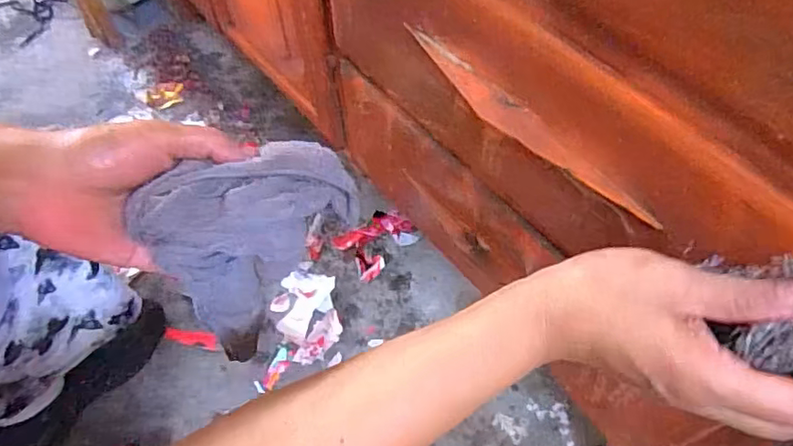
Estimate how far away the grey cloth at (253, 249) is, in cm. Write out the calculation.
Opposite edges: (179, 286), (340, 159)
Actual size: about 14.1 cm
Apparent size = sqrt((340 - 179)^2 + (286 - 159)^2) = 205 px
Focal length: about 580 px
Depth = focal length * actual size / apparent size = 580 * 14.1 / 205 = 39.9 cm
